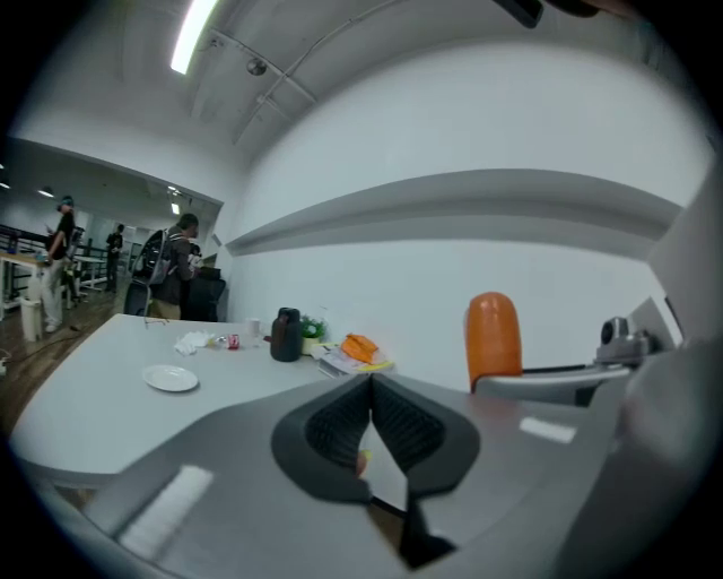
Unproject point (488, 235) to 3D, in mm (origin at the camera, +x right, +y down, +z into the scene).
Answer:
(425, -185, 495)

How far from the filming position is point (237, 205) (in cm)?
198.3

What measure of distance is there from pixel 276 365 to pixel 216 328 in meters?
0.52

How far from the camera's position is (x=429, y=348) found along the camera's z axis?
21.61 inches

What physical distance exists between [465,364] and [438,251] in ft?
1.31

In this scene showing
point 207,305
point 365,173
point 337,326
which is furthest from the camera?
point 207,305

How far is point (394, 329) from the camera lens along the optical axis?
63.2cm

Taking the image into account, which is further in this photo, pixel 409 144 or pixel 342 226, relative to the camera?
pixel 342 226

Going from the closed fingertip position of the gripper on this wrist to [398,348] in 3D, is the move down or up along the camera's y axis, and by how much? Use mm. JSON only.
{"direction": "down", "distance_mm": 167}

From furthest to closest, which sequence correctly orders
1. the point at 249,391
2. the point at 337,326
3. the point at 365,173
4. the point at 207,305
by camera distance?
the point at 207,305
the point at 337,326
the point at 365,173
the point at 249,391

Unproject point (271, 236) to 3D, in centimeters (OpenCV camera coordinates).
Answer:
(-83.8, -48.2, 140.3)

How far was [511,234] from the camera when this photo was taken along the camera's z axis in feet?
1.48

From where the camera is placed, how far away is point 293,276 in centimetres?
107.9

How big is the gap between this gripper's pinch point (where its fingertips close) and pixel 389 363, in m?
0.53

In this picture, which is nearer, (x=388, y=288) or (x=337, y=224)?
(x=388, y=288)

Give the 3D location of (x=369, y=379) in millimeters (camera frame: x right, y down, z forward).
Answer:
(4, 58, 103)

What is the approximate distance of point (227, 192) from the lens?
1942mm

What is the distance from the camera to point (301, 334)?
693 mm

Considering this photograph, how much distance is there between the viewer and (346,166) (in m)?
0.71

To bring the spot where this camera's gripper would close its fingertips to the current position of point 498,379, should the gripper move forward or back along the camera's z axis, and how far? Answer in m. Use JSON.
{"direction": "back", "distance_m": 0.022}

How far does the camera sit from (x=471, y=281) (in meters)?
0.51

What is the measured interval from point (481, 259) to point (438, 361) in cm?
37.0

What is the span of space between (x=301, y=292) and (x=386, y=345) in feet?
2.05

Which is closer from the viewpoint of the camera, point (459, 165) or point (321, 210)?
point (459, 165)

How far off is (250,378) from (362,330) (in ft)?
1.49

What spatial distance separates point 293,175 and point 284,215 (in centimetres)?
33.8

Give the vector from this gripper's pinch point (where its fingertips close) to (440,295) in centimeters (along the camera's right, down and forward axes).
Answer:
(25.4, -3.3, 45.1)
